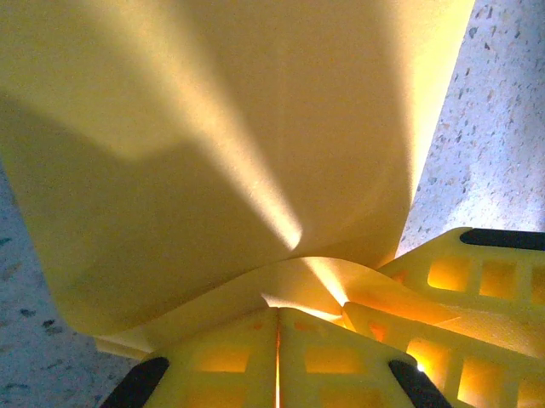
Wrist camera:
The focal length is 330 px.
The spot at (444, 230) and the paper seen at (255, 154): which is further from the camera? It would be the spot at (444, 230).
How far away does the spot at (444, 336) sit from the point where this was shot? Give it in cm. It's about 8.1 cm away.
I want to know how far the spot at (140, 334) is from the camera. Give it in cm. The spot at (140, 334) sits about 6.8 cm away.
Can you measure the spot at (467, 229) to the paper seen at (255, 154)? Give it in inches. It comes to 2.9 in.
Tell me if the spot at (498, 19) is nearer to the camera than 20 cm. Yes
